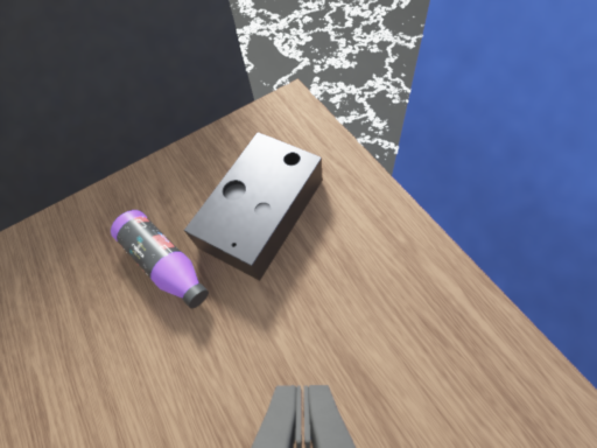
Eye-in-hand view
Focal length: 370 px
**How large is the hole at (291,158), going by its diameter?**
~1.0 in

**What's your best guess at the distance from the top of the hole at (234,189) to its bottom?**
~0.4 in

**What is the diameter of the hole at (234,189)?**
~1.3 in

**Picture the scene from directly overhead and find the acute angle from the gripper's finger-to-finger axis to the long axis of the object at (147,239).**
~44°

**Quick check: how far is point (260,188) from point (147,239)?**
~6.4 in

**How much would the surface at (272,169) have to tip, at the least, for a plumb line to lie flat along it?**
~90°

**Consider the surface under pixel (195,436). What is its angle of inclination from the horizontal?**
~0°

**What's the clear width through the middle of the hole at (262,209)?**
~0.8 in

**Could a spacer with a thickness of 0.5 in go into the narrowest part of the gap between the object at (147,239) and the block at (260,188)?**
yes

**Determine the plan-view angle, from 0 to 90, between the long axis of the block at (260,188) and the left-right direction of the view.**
~61°

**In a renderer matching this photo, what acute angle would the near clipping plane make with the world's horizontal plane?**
~29°

